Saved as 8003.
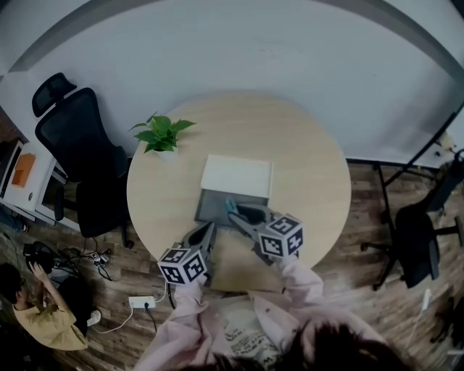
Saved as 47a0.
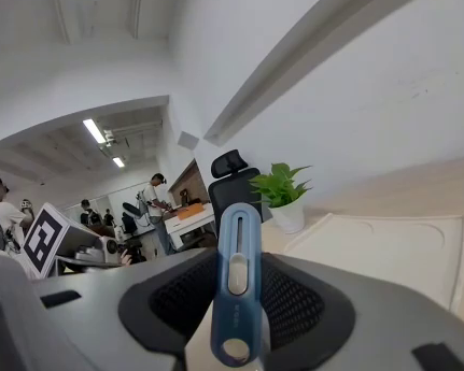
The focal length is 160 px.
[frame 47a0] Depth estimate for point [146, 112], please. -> The depth is 3.25 meters.
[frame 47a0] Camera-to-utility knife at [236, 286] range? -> It's 0.10 meters away.
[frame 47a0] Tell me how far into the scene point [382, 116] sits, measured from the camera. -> 0.47 meters, roughly.
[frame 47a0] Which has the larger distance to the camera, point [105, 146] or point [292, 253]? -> point [105, 146]
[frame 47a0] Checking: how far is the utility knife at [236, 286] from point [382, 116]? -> Estimated: 0.78 meters.
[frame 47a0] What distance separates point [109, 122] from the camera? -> About 3.04 meters.
